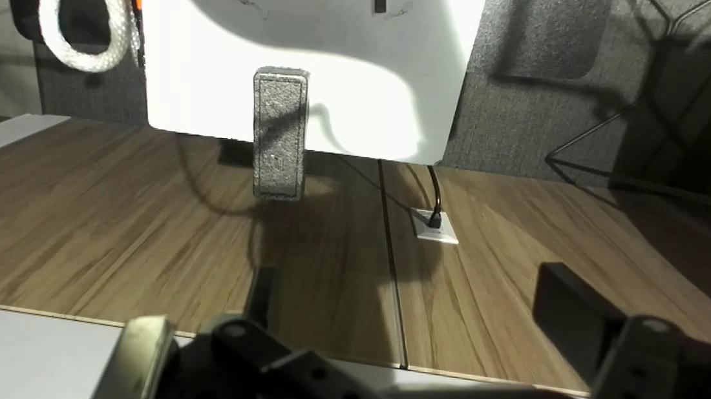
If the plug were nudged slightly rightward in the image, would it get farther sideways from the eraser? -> yes
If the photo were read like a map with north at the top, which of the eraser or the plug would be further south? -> the plug
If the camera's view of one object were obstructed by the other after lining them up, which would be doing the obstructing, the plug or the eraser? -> the eraser
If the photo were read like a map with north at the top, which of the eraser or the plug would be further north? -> the eraser
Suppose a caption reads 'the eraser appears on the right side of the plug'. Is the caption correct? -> no
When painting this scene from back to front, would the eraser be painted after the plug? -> yes
